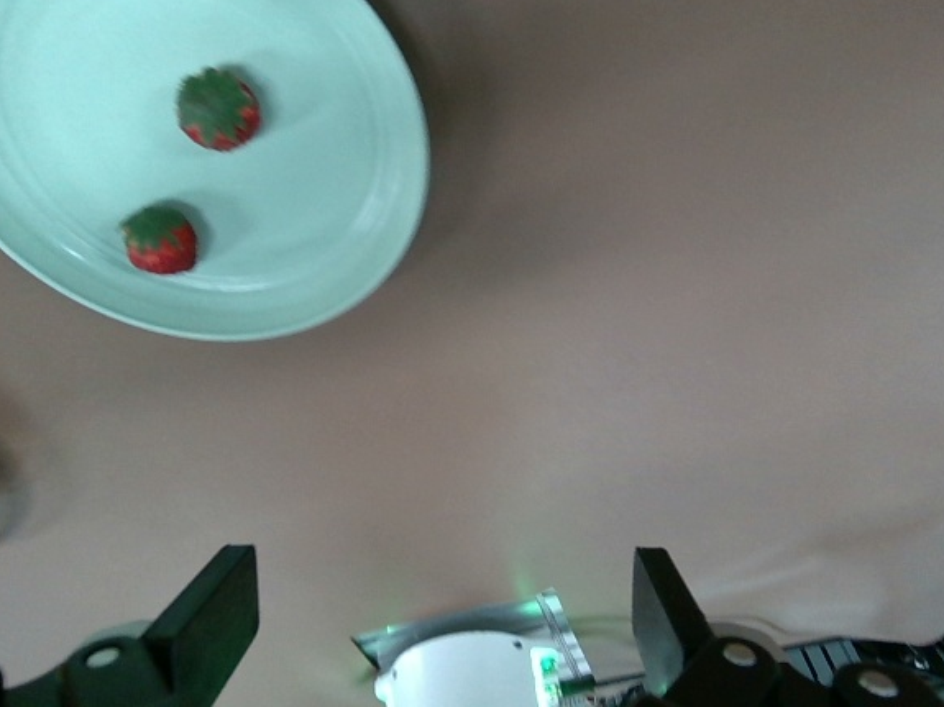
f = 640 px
Q: how far to the plate at (54, 33) from the fingertips
A: 25.1 centimetres
